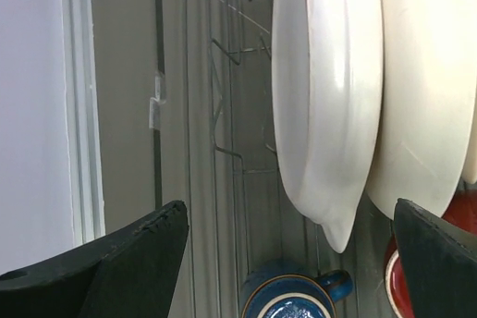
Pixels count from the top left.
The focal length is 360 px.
required lateral move for the cream plate at (x=328, y=18) ... Right
forward distance from the fingertips along the gripper's pointing direction to the cream plate at (x=328, y=18) ... 59 millimetres
